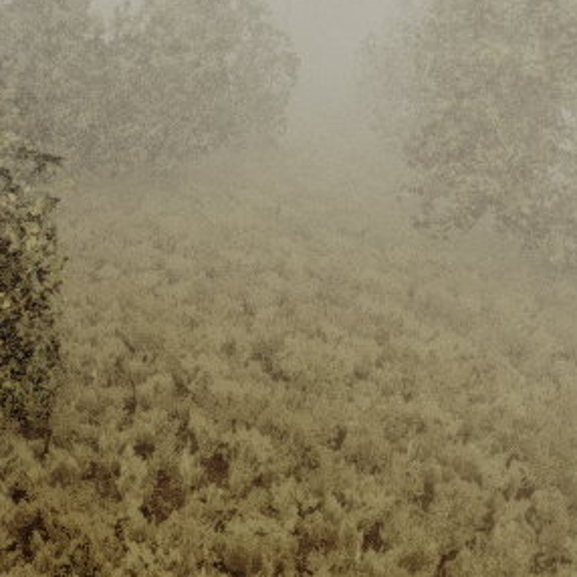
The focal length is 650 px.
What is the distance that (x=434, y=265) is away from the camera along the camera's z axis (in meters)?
13.1

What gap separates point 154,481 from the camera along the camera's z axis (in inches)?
271

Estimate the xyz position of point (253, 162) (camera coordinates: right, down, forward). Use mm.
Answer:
(-1042, -3631, 18109)

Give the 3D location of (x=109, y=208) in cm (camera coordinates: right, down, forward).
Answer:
(-403, -182, 1414)

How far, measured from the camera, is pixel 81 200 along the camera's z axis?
13503 millimetres

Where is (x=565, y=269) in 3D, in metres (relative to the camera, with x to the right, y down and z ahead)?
(5.23, -0.41, 12.65)

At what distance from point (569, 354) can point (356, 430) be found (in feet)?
14.9

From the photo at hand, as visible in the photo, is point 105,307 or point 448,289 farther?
point 448,289

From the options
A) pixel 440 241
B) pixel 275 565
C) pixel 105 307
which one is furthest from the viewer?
pixel 440 241

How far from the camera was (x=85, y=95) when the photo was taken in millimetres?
14806

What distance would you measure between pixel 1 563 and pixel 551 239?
35.7 ft

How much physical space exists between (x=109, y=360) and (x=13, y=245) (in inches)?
111

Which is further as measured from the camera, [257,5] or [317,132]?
[317,132]

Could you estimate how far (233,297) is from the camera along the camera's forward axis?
35.6 feet

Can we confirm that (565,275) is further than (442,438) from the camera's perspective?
Yes

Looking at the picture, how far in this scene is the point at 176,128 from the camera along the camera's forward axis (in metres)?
15.1

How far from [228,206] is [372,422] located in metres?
7.55

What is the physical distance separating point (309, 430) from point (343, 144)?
654 inches

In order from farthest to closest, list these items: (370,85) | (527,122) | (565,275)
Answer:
(370,85)
(565,275)
(527,122)

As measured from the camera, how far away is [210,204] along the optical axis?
1398cm

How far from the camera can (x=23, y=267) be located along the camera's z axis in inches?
254

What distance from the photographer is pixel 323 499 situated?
697 cm

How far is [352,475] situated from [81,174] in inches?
437
